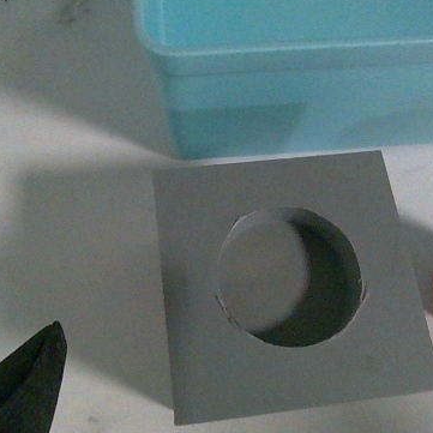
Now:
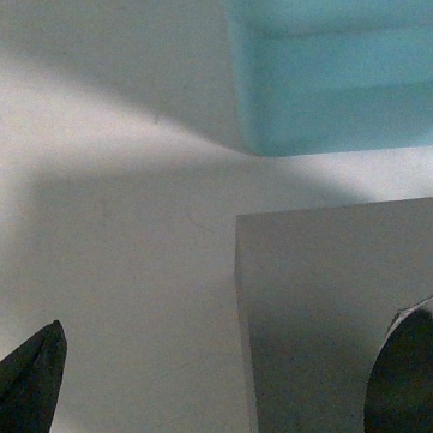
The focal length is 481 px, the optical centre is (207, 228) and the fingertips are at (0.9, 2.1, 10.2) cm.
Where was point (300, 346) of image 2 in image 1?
[185, 245]
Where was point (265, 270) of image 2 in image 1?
[167, 203]
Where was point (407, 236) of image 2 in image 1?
[244, 182]
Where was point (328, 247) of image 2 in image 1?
[201, 189]
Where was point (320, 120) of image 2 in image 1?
[215, 130]
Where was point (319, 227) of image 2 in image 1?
[197, 178]
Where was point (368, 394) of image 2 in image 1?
[221, 269]
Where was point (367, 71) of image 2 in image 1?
[236, 97]
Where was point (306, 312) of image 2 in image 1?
[188, 226]
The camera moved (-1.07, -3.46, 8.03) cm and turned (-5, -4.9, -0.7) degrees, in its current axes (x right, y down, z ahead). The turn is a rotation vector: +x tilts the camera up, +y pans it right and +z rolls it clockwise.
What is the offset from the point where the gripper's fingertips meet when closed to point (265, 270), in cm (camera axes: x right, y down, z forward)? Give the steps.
Match in image 1: (167, 203)
Lens distortion: small
Without the rotation = (167, 203) rotated by (5, 4.9, 0.7) degrees = (209, 161)
Parallax in y = 161 - 270 = -109 px
Pixels from centre = 161 - 228 = -67 px
Depth = (focal length * move down - pixels from centre * move ahead) / parallax = (481 * (-3.46) - (-67) * 8.03) / (-109) = (-1664.26 - (-538.01)) / (-109) = -1126.25 / (-109) = 10.3 cm
Right of the camera = (x - centre x) * depth / focal length = (265 - 207) * 10.3 / 481 = 1.2 cm
Down from the camera = (y - centre y) * depth / focal length = (270 - 228) * 10.3 / 481 = 0.9 cm
Offset = (right, down, depth) - fingertips = (1.2, 0.9, 10.3) - (0.9, 2.1, 10.2) = (0.3, -1.2, 0.1) cm
Between the fingers? maybe
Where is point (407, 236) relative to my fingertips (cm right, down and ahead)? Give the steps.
Match in image 1: (244, 182)
Lens distortion: small
Without the rotation = (244, 182) rotated by (5, 4.9, 0.7) degrees = (287, 139)
Parallax in x = 287 - 407 = -120 px
Pixels from centre = 287 - 207 = 80 px
Depth = (focal length * move right - pixels from centre * move ahead) / parallax = (481 * (-1.07) - 80 * 8.03) / (-120) = (-514.67 - 642.4) / (-120) = -1157.07 / (-120) = 9.6 cm
Right of the camera = (x - centre x) * depth / focal length = (407 - 207) * 9.6 / 481 = 4.0 cm
Down from the camera = (y - centre y) * depth / focal length = (236 - 228) * 9.6 / 481 = 0.2 cm
Offset = (right, down, depth) - fingertips = (4.0, 0.2, 9.6) - (0.9, 2.1, 10.2) = (3.1, -1.9, -0.6) cm
Between the fingers? no
